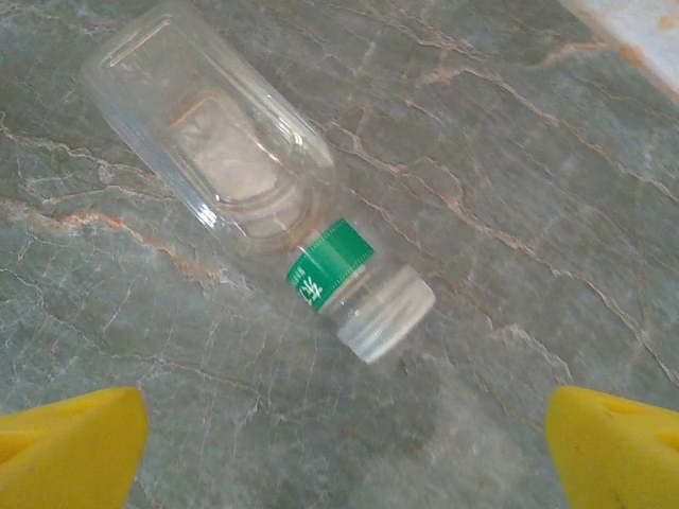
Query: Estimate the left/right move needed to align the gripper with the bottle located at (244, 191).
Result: Left 3.9 centimetres.
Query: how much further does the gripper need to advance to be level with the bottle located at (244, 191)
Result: About 8.8 centimetres.
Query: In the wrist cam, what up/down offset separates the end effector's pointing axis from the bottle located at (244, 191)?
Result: Up 2.2 centimetres.
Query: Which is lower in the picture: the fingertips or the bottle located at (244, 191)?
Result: The fingertips.
